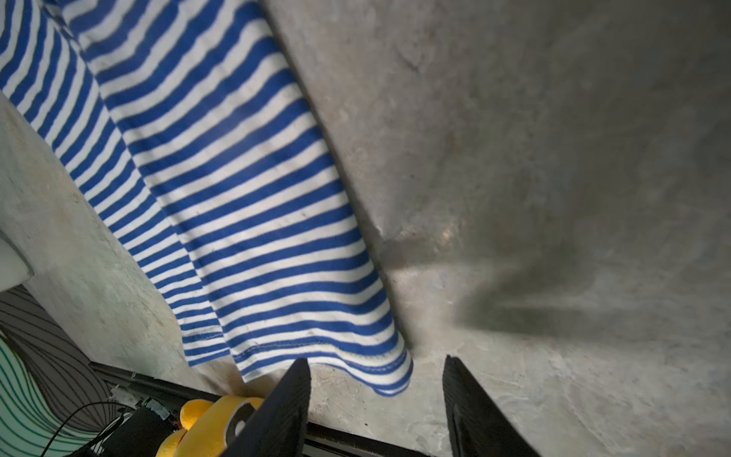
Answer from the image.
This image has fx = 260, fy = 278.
In image coordinates, the striped cloth seen at 156,89 lies on the following side of the gripper: left.
the yellow plush toy seen at 214,422 is the destination; in depth from the camera, the striped cloth seen at 156,89 goes farther
Compared with the yellow plush toy seen at 214,422, the jaws are further to the right in the image.
Vertical direction in the photo, the striped cloth seen at 156,89 to the yellow plush toy seen at 214,422: down.
